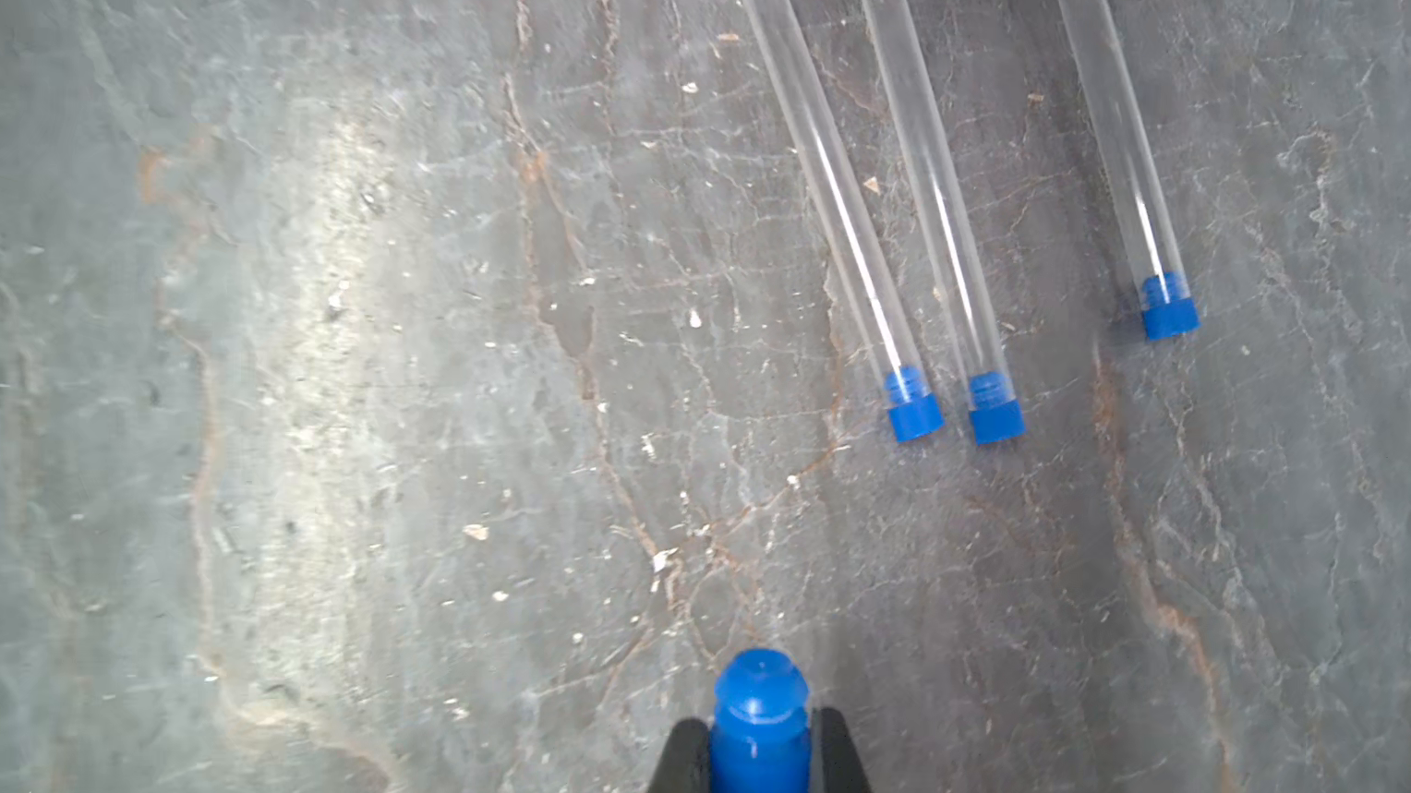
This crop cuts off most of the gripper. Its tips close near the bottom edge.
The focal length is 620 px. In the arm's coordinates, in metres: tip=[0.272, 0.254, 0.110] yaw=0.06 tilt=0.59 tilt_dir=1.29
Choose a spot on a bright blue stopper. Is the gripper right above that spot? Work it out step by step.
Bright blue stopper: at (759, 757)
Where the gripper would land: (748, 770)
Gap right in the picture ≈ -0.001 m
Gap up in the picture ≈ 0.005 m
Picture right, in the arm's axes = (cos(yaw), sin(yaw)) = (cos(0.06), sin(0.06)) = (0.998, 0.060)
Picture up, in the arm's axes = (-sin(yaw), cos(yaw)) = (-0.060, 0.998)
Move = gap right × picture right + gap up × picture up = -0.001 × (0.998, 0.060) + 0.005 × (-0.060, 0.998) = (-0.001, 0.005) m
Target = tip + move = (0.272, 0.254) + (-0.001, 0.005) = (0.271, 0.259) m
Length of the move = √((-0.001)² + 0.005²) = 0.005 m
Lined up (within 0.02 m)? 0.005 < 0.02, so yes
